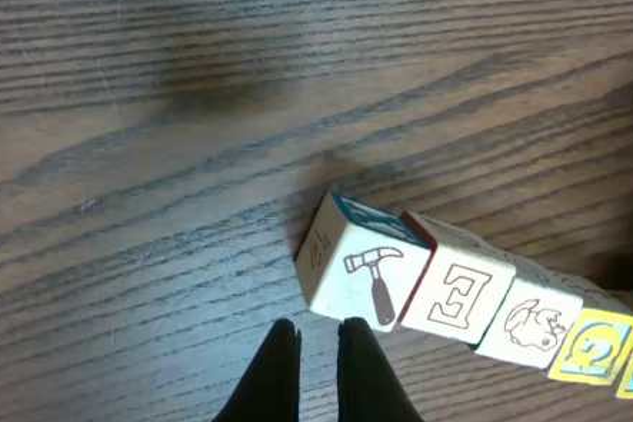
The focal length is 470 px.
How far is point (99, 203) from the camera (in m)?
0.147
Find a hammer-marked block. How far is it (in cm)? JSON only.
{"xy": [362, 256], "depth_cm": 13.5}
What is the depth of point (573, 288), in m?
0.173
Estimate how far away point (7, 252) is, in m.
0.146
